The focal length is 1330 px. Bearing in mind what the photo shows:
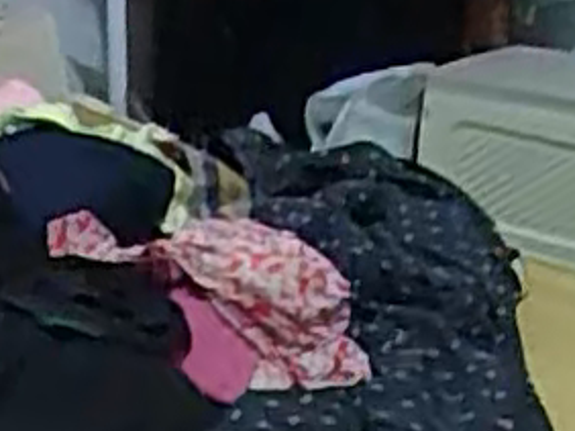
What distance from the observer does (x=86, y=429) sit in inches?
34.68

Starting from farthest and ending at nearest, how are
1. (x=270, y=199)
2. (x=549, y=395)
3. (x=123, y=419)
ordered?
(x=270, y=199) → (x=549, y=395) → (x=123, y=419)

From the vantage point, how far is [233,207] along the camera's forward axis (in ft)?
4.145

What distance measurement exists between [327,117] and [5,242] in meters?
1.112

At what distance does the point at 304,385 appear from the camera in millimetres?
1019

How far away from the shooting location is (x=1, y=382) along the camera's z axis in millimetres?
886

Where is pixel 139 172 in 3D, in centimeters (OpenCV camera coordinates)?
(-14.4, -4.2, 128.7)

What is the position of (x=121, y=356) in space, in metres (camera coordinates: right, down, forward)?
(-0.122, 0.103, 0.966)

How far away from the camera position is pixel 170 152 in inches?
50.41

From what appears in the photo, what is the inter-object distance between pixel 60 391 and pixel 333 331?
264mm

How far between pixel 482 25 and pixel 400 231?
40.15 inches

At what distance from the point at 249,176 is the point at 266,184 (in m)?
0.018

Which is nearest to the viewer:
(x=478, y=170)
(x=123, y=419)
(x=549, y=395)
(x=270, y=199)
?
(x=123, y=419)

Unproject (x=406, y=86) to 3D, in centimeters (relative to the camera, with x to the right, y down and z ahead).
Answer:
(18.2, -19.6, 205.8)

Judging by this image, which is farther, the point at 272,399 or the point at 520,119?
the point at 520,119

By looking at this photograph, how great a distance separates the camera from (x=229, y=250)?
105.7cm

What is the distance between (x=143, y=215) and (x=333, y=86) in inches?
32.81

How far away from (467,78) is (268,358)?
1124 millimetres

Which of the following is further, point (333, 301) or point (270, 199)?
point (270, 199)

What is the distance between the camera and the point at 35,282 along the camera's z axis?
98.1 cm

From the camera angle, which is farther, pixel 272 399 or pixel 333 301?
pixel 333 301

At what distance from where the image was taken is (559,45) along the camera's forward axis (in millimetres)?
2274

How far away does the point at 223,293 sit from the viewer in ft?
3.440
